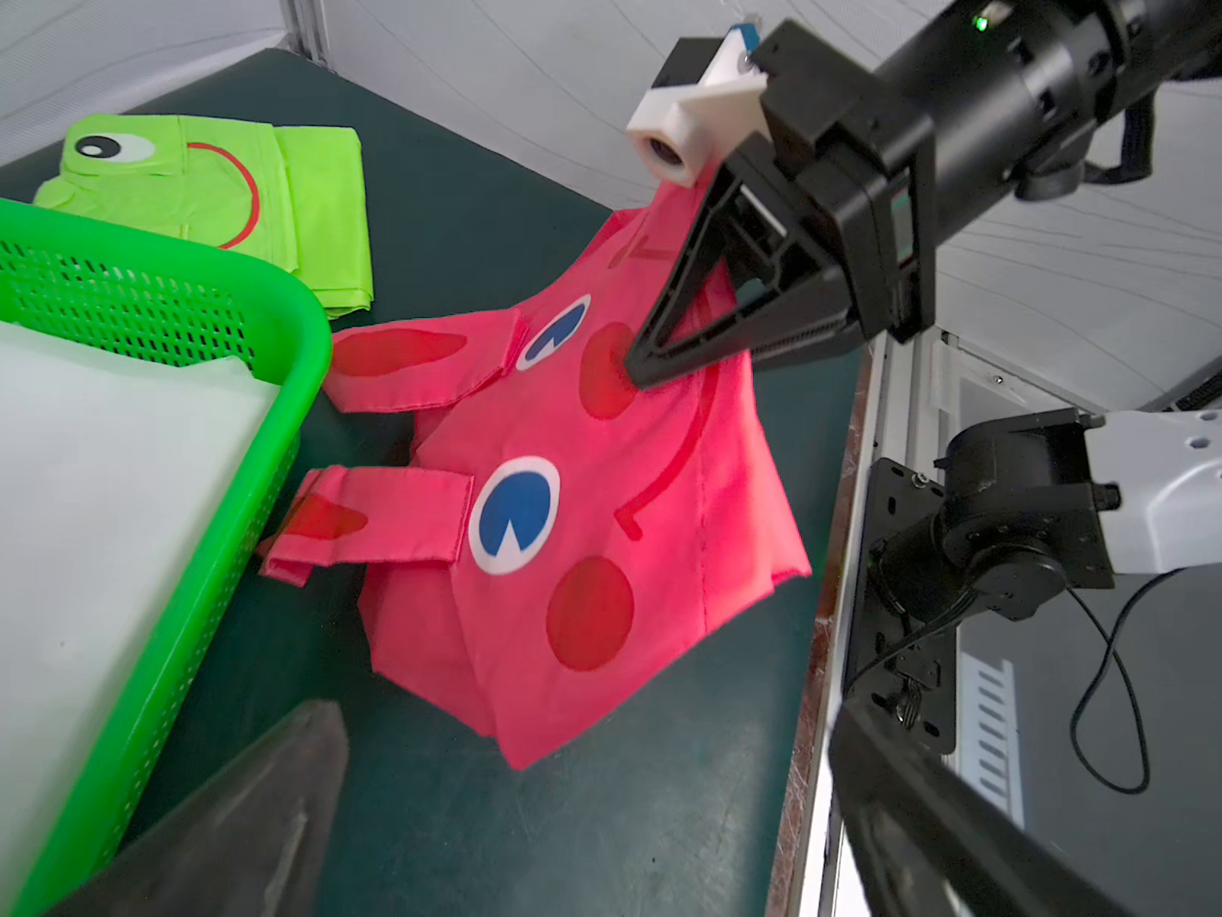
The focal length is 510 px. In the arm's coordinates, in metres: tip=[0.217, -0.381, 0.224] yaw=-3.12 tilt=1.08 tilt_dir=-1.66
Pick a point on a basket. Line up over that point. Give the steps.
Basket: at (115, 288)
Going straight down, the gripper lands at: (510, 793)
Error right in the image ≈ -0.251 m
Error up in the image ≈ 0.226 m
Image right, in the arm's axes = (cos(yaw), sin(yaw)) = (cos(-3.12), sin(-3.12)) = (-1.000, -0.022)
Image up, in the arm's axes = (-sin(yaw), cos(yaw)) = (0.022, -1.000)
Move = error right * image right + error up * image up = -0.251 * (-1.000, -0.022) + 0.226 * (0.022, -1.000) = (0.256, -0.220) m
Target = tip + move = (0.217, -0.381) + (0.256, -0.220) = (0.473, -0.601) m
Distance to move = sqrt(0.256^2 + (-0.220)^2) = 0.338 m
Lined up to begin with (within 0.02 m)? 0.338 >= 0.02, so no
